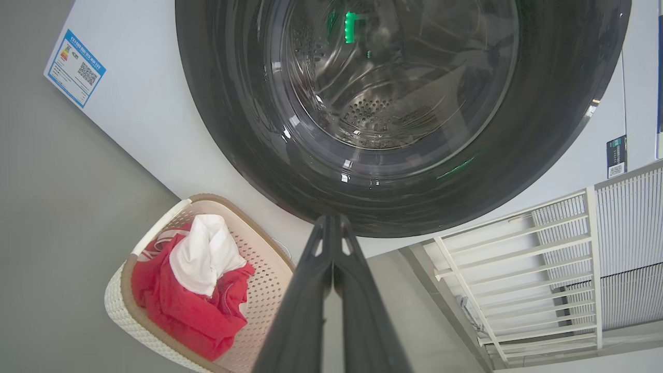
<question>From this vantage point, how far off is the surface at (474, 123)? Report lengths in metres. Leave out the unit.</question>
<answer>0.345</answer>
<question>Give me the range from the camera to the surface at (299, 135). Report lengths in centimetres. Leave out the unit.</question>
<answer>40.6</answer>
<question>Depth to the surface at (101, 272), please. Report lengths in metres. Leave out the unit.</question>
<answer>0.377</answer>
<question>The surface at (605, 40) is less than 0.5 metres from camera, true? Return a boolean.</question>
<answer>true</answer>
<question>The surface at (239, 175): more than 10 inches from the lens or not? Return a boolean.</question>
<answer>true</answer>
